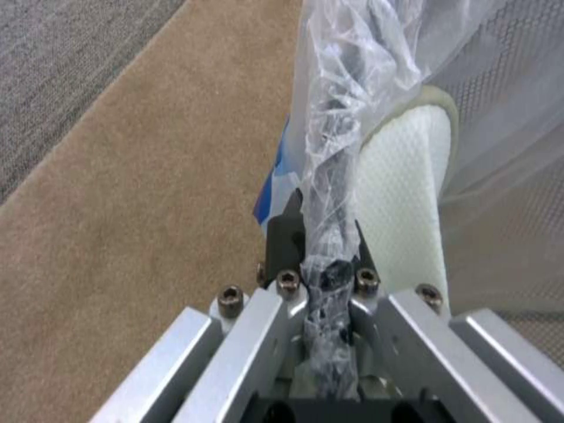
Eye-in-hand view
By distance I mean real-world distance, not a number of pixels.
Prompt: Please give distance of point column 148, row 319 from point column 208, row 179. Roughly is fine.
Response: 17 cm

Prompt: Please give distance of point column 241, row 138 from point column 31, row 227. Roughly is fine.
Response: 30 cm

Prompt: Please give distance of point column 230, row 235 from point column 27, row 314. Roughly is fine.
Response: 25 cm

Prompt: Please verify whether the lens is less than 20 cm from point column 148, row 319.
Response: No

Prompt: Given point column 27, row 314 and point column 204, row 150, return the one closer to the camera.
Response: Point column 27, row 314

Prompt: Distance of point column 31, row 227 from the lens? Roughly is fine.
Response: 37 cm

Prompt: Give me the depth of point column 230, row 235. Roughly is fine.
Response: 43 cm

